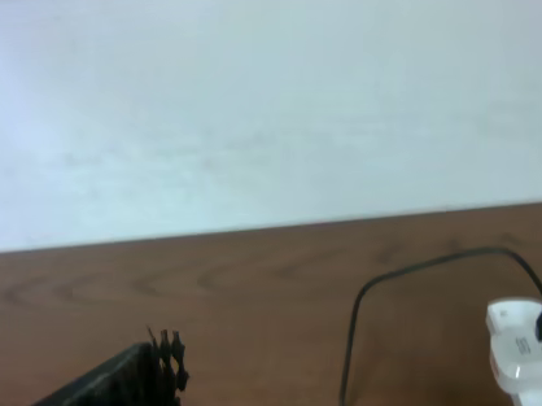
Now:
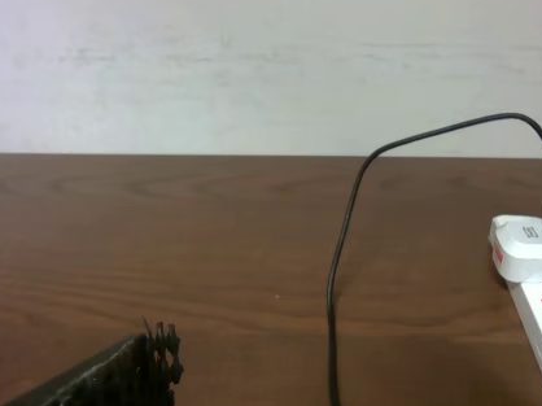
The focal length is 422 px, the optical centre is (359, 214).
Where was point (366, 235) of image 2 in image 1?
[369, 329]
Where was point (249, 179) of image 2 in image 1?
[251, 263]
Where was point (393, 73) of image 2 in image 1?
[378, 141]
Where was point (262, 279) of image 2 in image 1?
[278, 398]
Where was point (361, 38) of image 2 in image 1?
[341, 114]
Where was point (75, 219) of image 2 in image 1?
[93, 335]
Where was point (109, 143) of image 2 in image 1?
[110, 231]
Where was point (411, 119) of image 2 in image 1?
[401, 180]
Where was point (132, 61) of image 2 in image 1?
[120, 159]
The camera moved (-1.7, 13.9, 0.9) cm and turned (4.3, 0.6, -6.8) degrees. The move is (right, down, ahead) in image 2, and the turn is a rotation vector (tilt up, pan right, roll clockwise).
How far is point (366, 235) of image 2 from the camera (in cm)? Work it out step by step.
Same point in image 1: (369, 329)
Lens distortion: small
Without the rotation = (369, 329) rotated by (-4.3, -0.6, 6.8) degrees = (349, 364)
Disparity in y = 364 - 235 = 129 px
Pixels from centre = 364 - 214 = 150 px
Depth = (focal length * move down - pixels from centre * move ahead) / disparity = (422 * 13.9 - 150 * 0.9) / 129 = (5865.8 - 135) / 129 = 5730.8 / 129 = 44.4 cm
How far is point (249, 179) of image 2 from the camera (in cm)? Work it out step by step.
Same point in image 1: (251, 263)
Lens distortion: small
Without the rotation = (251, 263) rotated by (-4.3, -0.6, 6.8) degrees = (238, 282)
Disparity in y = 282 - 179 = 103 px
Pixels from centre = 282 - 214 = 68 px
Depth = (focal length * move down - pixels from centre * move ahead) / disparity = (422 * 13.9 - 68 * 0.9) / 103 = (5865.8 - 61.2) / 103 = 5804.6 / 103 = 56.4 cm
